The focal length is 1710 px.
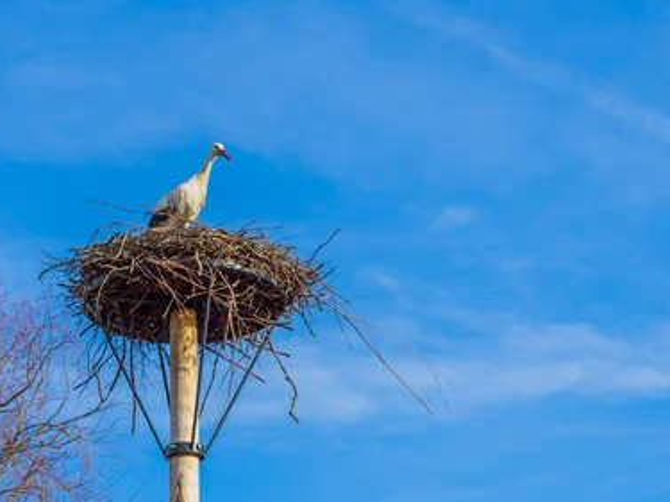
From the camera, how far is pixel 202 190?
1381cm

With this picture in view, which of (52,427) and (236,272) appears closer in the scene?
(236,272)

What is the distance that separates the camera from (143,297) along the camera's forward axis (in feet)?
37.5

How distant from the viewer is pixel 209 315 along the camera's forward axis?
11.5 m

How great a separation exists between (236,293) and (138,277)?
26.3 inches

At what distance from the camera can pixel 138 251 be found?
446 inches

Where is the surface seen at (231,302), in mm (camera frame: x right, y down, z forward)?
(-680, 340, 11247)

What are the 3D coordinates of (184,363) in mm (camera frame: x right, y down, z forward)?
(-989, 741, 11309)

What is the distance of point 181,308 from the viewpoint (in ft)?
37.3

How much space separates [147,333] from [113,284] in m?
0.61

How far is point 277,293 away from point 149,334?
95 cm

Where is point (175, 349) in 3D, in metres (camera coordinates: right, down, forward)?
(-1.05, 0.65, 11.36)

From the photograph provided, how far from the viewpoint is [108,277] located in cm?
1115

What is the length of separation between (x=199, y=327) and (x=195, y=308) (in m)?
0.18

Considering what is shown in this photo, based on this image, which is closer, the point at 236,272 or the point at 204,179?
the point at 236,272

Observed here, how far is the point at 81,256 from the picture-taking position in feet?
37.9

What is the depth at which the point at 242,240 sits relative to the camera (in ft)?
37.9

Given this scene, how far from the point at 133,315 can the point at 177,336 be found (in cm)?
44

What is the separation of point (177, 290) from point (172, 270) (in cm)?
28

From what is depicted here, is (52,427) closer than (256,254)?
No

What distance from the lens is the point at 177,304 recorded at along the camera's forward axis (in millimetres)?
11396
